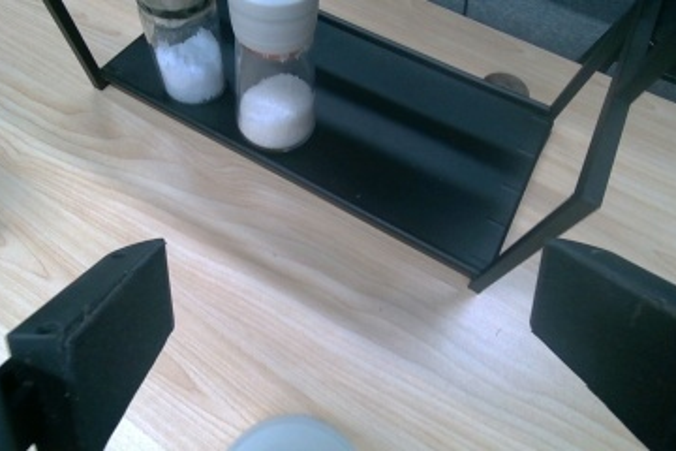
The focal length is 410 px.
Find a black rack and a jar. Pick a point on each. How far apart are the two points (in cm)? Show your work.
Black rack: pixel (417, 155), depth ≈ 40.2 cm
Jar: pixel (181, 21), depth ≈ 32.9 cm
Difference across the image ≈ 23.1 cm
Depth difference = 40.2 - 32.9 = 7.3 cm
Distance = √(difference across the image² + depth difference²) = √(23.1² + 7.3²) = 24.2 cm
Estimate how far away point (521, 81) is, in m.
0.473
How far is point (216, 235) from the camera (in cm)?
35.9
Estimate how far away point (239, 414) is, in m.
0.293
